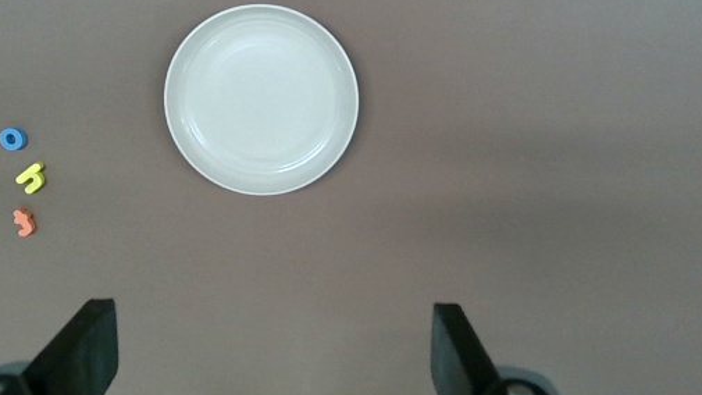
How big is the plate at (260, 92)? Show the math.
Real size ≈ 19.8 cm
Edge pixels: (164, 99), (357, 99)
Size in the image = 357 - 164 = 193 px
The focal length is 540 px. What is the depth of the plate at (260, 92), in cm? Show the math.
Distance from the camera = focal length · real size / size in the image = 540 · 19.8 / 193 = 55.4 cm
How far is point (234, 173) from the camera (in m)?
0.580
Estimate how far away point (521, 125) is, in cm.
57.7
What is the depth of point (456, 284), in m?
0.613
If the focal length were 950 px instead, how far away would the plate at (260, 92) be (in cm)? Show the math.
Distance from the camera = focal length · real size / size in the image = 950 · 19.8 / 193 = 97.5 cm
